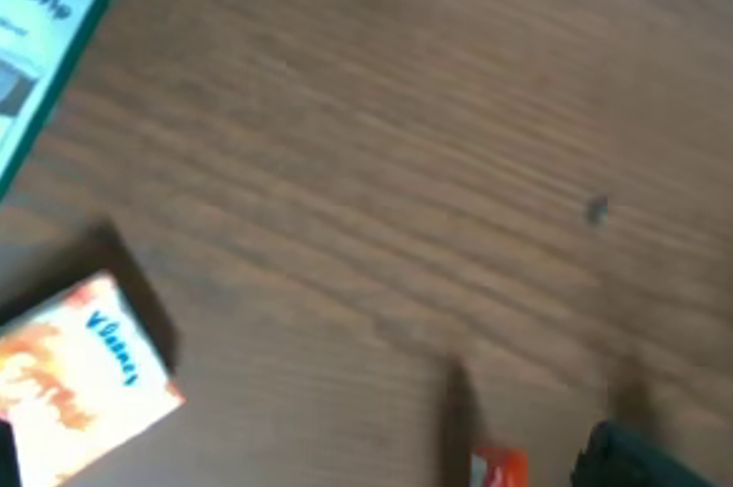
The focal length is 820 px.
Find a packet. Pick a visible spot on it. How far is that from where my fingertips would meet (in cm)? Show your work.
Where the fingertips would meet: at (284, 464), depth ≈ 9.5 cm
Packet: at (66, 375), depth ≈ 25.9 cm
Forward = object depth - fingertip depth = 25.9 - 9.5 = 16.4 cm
Right of the fingertips ≈ -7.1 cm
Down from the fingertips ≈ 3.0 cm
Total distance = sqrt(forward^2 + right^2 + down^2) = sqrt(16.4^2 + (-7.1)^2 + 3.0^2) = 18.1 cm
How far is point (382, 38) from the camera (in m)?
0.338
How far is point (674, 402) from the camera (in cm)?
38.7
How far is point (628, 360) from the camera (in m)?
0.378
